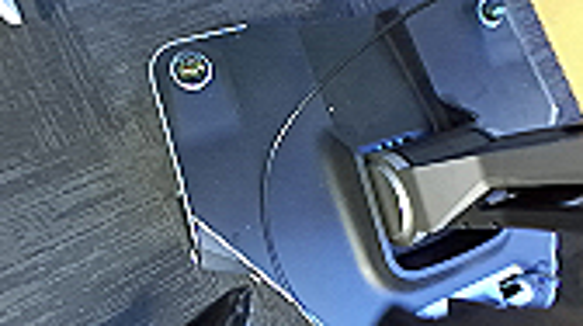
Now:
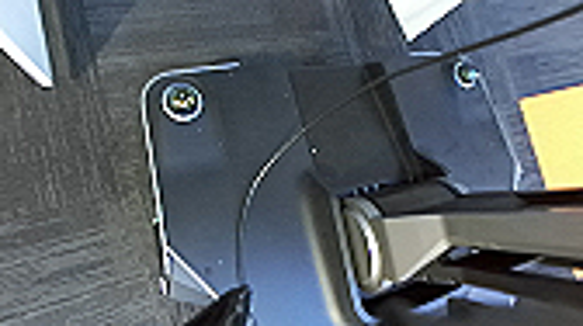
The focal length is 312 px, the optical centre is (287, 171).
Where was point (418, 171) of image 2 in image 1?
[444, 119]
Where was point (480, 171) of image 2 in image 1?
[515, 110]
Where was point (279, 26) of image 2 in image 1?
out of view
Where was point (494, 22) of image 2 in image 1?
out of view
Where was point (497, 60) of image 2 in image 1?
out of view
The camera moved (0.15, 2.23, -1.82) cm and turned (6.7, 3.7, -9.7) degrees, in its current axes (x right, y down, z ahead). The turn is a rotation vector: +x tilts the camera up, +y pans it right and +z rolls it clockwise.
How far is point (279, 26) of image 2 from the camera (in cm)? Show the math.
Same point in image 1: out of view, so can't triangulate
Depth by eye ≈ 81.6 cm
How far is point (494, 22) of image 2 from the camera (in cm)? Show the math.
Same point in image 1: out of view, so can't triangulate
Depth by eye ≈ 106.5 cm
